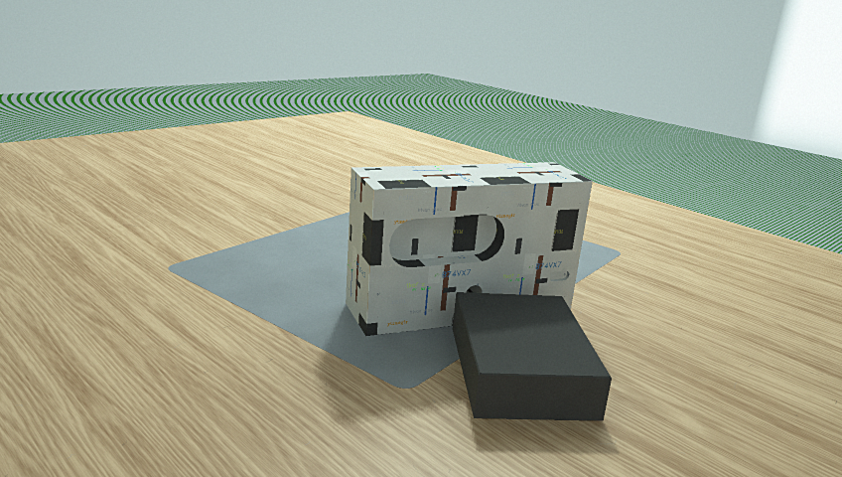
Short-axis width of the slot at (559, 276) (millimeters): 8
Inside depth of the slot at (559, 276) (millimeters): 3
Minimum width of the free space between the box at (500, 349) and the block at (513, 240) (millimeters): 6
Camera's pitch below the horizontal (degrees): 21
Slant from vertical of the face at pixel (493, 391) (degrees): 0
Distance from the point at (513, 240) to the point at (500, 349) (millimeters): 111
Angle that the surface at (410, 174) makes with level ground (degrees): 0
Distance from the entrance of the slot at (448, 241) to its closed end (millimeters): 13
